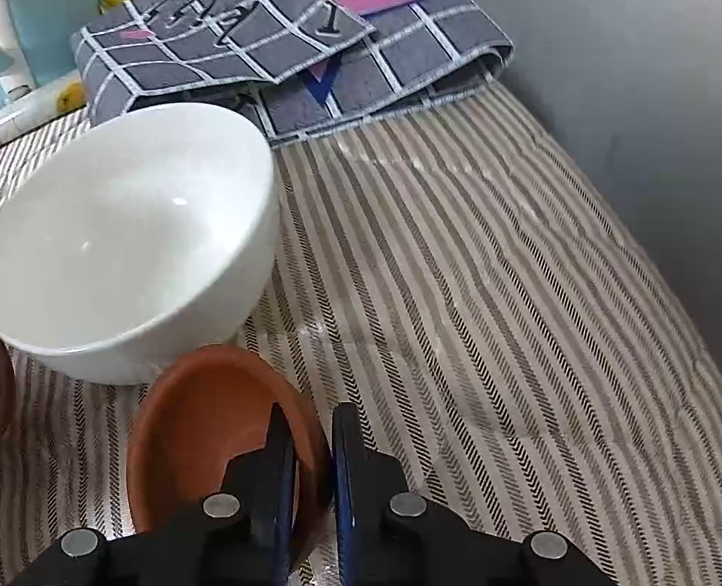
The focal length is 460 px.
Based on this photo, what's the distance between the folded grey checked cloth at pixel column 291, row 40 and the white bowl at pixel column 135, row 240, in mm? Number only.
160
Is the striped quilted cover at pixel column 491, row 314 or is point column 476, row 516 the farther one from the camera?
striped quilted cover at pixel column 491, row 314
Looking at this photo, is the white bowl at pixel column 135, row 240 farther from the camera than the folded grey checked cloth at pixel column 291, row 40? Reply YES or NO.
NO
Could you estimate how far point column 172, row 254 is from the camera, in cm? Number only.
17.9
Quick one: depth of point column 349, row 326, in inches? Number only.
6.9
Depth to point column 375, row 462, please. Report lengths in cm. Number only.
9.3
